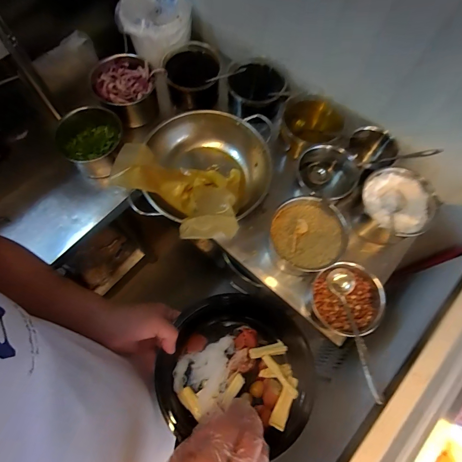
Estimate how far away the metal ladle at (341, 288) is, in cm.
65.1
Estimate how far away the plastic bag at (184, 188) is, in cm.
77.7
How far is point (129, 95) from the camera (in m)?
0.858
